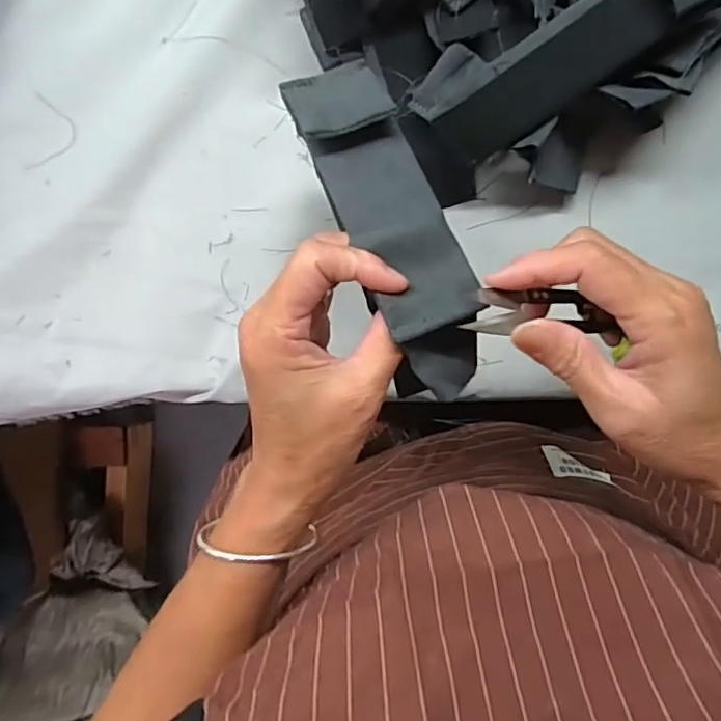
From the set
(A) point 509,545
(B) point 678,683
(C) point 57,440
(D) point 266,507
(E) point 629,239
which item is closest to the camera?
(B) point 678,683

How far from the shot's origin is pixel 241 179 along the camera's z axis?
0.418m

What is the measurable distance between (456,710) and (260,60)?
401 mm

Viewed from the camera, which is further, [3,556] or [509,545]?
[3,556]

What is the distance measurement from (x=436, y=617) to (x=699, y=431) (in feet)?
0.408

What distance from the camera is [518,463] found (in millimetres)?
387

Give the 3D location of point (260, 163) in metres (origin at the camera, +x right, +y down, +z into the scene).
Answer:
(-0.066, -0.140, 0.416)

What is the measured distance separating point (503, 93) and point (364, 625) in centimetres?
29.4

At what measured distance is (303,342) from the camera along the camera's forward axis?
0.253 metres

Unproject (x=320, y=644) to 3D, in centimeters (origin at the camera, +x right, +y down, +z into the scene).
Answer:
(-1.2, 10.1, 22.6)

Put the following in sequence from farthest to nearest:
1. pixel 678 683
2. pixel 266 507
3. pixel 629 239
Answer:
pixel 629 239 → pixel 266 507 → pixel 678 683

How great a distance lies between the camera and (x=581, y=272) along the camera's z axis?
21.6cm

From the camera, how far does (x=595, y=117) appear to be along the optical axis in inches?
14.56

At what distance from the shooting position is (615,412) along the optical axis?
0.731 ft

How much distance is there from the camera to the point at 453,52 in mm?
352

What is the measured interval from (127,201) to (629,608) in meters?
0.398

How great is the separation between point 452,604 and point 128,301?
314mm

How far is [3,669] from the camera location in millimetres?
1176

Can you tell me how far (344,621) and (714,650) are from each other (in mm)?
132

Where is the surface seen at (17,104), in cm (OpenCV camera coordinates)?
(-23.5, -18.3, 43.9)

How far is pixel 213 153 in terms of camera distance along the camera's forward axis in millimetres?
420

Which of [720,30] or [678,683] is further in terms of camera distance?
[720,30]

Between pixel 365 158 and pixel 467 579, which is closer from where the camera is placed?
pixel 467 579
